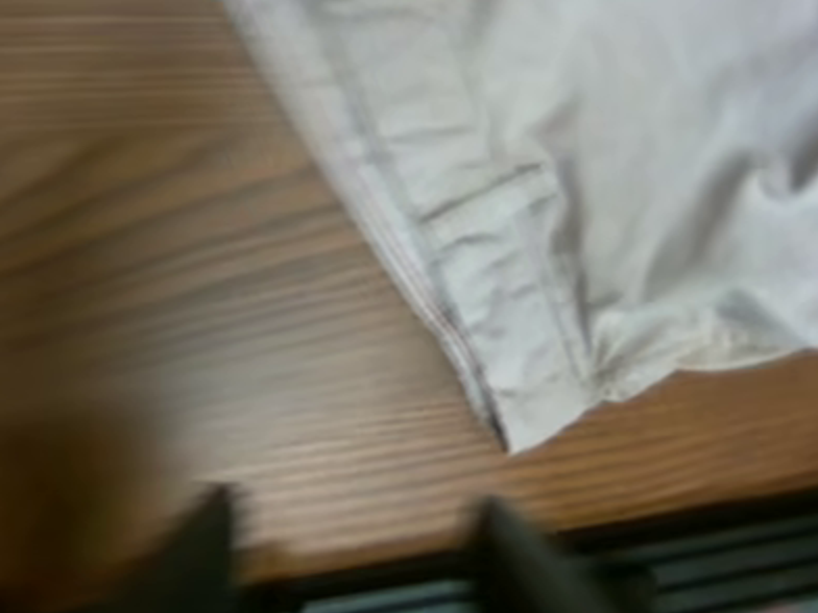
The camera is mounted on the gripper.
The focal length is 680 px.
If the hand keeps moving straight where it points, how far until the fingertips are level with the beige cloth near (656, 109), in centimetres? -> For the fingertips to be even with the beige cloth near (656, 109), the arm must advance 21 cm.
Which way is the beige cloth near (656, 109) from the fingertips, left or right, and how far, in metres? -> To line the gripper up with the beige cloth near (656, 109), it needs to move 0.12 m to the right.
